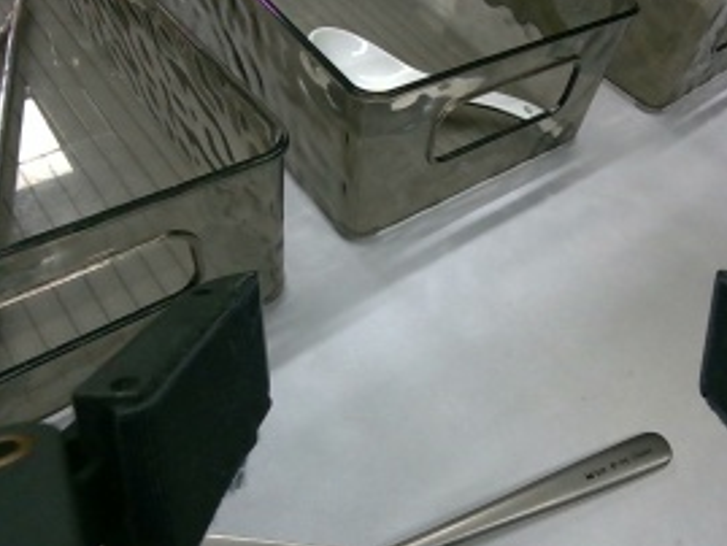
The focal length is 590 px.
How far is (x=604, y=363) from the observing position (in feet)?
0.734

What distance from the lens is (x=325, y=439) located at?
20.0 cm

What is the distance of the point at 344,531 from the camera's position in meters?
0.183

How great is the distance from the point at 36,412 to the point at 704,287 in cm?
26.2

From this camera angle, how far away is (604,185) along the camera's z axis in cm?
28.5

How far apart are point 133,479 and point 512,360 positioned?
0.176 meters

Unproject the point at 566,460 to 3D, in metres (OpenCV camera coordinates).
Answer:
(0.071, 0.066, 0.199)

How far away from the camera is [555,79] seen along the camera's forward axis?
24.9cm

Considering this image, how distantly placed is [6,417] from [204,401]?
0.450 ft

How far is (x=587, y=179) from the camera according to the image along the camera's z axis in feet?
0.942

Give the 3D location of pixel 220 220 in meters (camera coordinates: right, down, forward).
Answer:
(-0.041, -0.015, 0.177)

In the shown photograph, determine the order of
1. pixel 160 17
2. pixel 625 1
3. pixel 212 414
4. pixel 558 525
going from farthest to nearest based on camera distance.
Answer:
pixel 625 1 → pixel 160 17 → pixel 558 525 → pixel 212 414

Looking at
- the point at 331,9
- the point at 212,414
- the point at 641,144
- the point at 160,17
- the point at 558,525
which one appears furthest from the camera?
the point at 331,9

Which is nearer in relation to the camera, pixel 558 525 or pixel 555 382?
pixel 558 525

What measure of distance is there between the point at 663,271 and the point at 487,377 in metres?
0.106

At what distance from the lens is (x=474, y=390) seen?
0.702ft

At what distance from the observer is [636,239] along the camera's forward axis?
0.265 m

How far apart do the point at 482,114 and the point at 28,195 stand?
0.689 ft

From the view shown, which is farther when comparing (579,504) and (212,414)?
(579,504)

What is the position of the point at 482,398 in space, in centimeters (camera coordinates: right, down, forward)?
(4.4, 4.6, 21.2)

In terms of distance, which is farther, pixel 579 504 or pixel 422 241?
pixel 422 241

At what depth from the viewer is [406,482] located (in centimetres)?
19.3

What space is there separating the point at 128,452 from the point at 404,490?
5.56 inches
